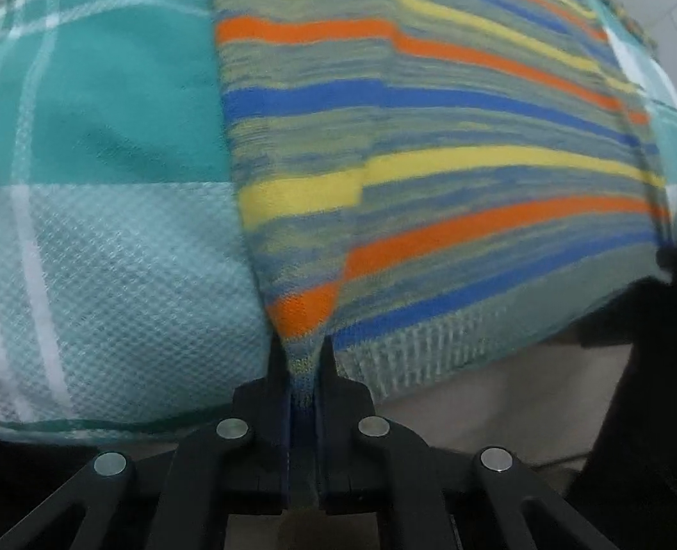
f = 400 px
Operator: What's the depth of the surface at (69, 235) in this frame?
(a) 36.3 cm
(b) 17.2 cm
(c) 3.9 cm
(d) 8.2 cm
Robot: (d)
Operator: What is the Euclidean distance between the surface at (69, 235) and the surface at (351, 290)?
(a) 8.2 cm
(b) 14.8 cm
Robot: (a)
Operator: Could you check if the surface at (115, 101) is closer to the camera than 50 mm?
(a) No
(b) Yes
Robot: (a)
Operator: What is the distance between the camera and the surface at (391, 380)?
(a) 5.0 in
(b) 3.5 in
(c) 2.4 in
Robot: (a)
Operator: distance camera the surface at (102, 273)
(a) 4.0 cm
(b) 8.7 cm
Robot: (b)
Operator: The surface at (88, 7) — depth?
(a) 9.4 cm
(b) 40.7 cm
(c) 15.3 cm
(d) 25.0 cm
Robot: (a)
